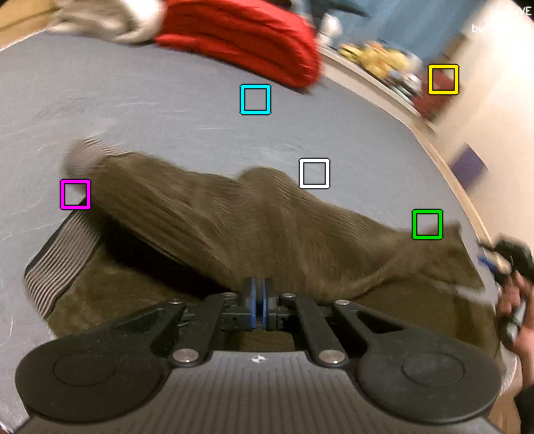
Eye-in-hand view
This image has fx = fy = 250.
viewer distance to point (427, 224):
57.8 centimetres
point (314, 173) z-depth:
47.9 centimetres
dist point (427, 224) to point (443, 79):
130.0 centimetres
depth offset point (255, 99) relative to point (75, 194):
36.6 centimetres
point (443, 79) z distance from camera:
109.2 centimetres
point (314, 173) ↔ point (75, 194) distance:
41.6 centimetres
